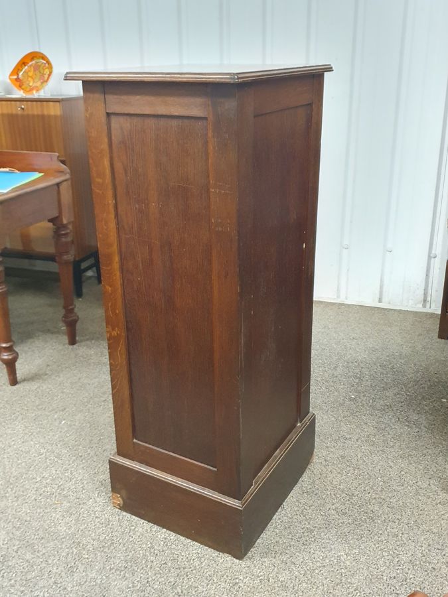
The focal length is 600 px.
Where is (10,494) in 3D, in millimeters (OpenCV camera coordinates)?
(-739, 680, 2096)

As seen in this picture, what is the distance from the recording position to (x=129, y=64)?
12.2 feet

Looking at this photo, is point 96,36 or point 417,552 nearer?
point 417,552

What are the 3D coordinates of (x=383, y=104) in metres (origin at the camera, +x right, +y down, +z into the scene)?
(0.85, -1.04, 3.23)

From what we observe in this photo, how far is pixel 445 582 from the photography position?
5.58 feet

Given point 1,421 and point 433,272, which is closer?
point 1,421

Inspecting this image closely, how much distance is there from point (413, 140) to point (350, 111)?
0.38 meters

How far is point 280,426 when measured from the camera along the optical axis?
1.96m

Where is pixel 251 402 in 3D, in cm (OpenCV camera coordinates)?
(8, 30, 173)

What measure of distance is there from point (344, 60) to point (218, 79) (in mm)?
2173

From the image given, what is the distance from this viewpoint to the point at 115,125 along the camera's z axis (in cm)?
157

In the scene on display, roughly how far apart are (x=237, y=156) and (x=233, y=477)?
902mm

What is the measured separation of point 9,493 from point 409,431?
5.00 ft

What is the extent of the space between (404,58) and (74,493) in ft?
8.57

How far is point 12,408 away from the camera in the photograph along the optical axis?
2.62 m

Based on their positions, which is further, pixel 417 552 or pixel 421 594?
pixel 417 552

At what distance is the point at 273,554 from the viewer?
1.81m

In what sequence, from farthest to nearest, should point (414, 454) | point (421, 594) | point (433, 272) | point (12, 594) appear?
point (433, 272) → point (414, 454) → point (12, 594) → point (421, 594)

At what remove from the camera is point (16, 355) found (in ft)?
9.05

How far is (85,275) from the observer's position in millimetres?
4223

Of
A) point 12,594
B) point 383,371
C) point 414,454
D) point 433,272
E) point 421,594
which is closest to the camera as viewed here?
point 421,594

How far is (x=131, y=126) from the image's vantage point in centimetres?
155

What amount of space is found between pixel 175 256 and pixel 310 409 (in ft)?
4.02
